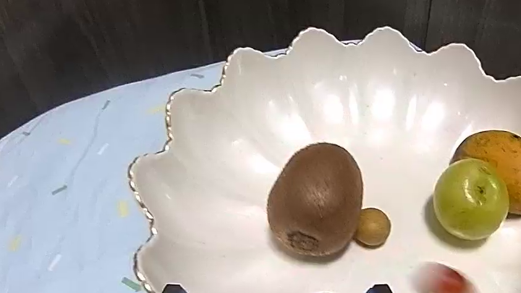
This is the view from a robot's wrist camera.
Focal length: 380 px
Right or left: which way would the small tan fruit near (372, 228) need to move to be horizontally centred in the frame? left
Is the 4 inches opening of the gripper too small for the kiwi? no
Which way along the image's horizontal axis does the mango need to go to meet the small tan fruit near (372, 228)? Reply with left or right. left
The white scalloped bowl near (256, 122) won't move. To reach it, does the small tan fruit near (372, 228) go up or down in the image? up
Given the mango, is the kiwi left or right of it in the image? left
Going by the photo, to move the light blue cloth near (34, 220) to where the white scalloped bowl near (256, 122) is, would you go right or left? right
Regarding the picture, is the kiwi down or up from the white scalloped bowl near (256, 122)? down
